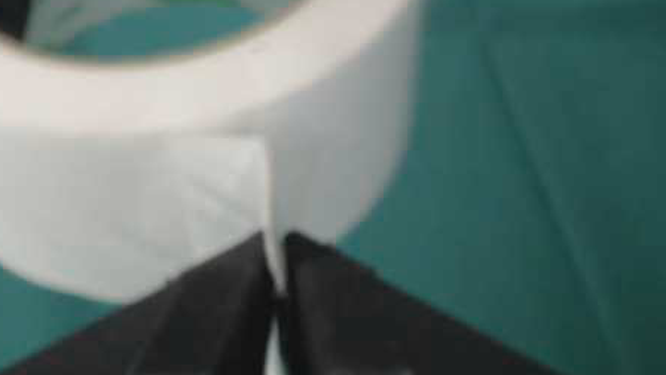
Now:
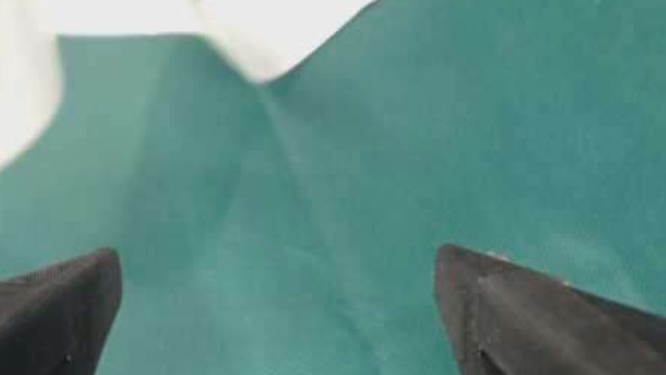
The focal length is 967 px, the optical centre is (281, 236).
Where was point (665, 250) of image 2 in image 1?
out of view
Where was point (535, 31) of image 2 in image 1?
out of view
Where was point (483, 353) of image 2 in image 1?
on the gripper
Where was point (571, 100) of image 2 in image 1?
out of view
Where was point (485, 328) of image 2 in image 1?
on the gripper
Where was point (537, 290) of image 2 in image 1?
on the gripper
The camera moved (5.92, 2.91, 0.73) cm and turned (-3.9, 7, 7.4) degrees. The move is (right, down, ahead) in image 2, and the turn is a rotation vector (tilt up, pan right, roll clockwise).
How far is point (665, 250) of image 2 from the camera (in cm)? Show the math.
In image 1: out of view, so can't triangulate
Estimated depth: about 28.9 cm
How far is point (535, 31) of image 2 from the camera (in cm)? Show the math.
In image 1: out of view, so can't triangulate
Estimated depth: about 34.2 cm
